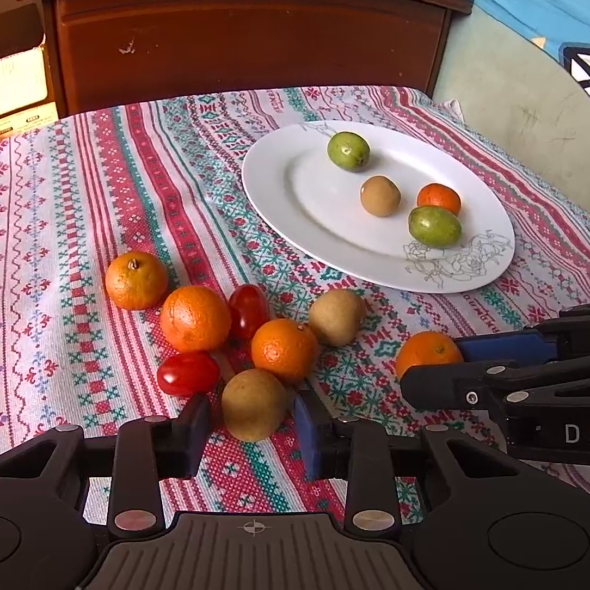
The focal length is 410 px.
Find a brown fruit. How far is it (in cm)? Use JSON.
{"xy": [253, 404], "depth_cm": 15.3}
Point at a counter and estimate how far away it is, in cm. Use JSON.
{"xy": [48, 233], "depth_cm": 23.7}
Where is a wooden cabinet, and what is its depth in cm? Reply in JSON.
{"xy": [250, 37], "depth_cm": 33.4}
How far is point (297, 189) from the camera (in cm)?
27.3
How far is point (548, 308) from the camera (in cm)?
22.4
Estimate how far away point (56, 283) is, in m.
0.206
